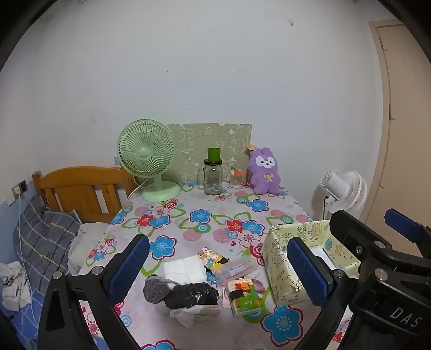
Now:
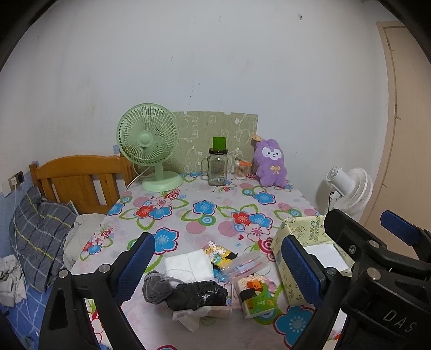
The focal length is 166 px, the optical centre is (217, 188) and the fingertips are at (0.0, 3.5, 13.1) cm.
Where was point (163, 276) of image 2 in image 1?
[161, 278]
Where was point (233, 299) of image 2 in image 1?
[224, 299]
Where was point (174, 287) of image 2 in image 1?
[171, 288]
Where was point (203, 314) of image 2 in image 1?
[196, 312]
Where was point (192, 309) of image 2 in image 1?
[186, 308]
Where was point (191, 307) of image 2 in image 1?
[186, 305]
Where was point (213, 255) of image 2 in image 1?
[206, 260]
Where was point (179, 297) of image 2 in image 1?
[175, 297]
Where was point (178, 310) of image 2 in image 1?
[174, 309]
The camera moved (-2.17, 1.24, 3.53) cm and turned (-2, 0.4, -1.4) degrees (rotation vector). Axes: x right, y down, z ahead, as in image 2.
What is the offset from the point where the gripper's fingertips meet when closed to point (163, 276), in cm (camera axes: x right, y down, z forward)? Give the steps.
Same point in image 1: (161, 278)
Lens distortion: too large to triangulate
Depth by eye ≈ 25.5 cm
Right of the camera ≈ -9.6 cm
Down from the camera ≈ 15.7 cm
Offset = (right, down, depth) - fingertips = (-9.6, 15.7, 25.5) - (0.0, 3.5, 13.1) = (-9.6, 12.2, 12.4) cm
Would the fingertips close on that exact spot? no
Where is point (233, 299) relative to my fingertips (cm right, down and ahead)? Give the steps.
Same point in image 1: (224, 299)
Lens distortion: too large to triangulate
Depth by eye ≈ 24.4 cm
Right of the camera ≈ 2.8 cm
Down from the camera ≈ 19.6 cm
Offset = (right, down, depth) - fingertips = (2.8, 19.6, 24.4) - (0.0, 3.5, 13.1) = (2.8, 16.1, 11.3) cm
Would the fingertips close on that exact spot? no
